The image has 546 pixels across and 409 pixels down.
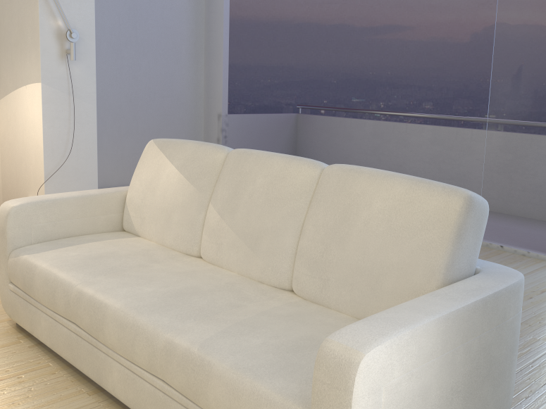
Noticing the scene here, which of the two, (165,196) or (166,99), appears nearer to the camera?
(165,196)

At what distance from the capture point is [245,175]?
2.59 metres

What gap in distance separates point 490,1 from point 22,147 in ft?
24.9

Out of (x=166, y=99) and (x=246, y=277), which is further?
(x=166, y=99)

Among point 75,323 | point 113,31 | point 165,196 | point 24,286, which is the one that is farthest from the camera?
point 113,31

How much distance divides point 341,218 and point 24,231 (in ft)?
5.10

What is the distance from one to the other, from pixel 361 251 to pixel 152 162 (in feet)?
4.59

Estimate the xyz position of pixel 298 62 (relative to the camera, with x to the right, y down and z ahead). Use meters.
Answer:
(0.40, -2.25, 9.80)

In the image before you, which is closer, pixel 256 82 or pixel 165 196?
pixel 165 196

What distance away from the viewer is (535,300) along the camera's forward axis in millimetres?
3411

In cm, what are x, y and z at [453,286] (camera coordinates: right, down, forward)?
(53, 24, 182)

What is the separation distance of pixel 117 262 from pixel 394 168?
433 cm

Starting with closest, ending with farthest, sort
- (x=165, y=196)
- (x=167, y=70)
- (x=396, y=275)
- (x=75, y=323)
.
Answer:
(x=396, y=275) < (x=75, y=323) < (x=165, y=196) < (x=167, y=70)

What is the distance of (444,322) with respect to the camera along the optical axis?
1.61m

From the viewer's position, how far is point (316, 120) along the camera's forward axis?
23.7 feet

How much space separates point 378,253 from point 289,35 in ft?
26.9

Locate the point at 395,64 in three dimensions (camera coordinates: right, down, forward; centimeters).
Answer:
(191, -219, 960)

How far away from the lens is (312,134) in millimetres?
7298

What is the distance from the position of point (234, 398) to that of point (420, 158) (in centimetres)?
489

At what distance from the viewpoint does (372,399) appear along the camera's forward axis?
144cm

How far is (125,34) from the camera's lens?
6.15m

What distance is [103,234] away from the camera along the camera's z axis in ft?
10.2

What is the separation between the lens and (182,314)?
2098mm
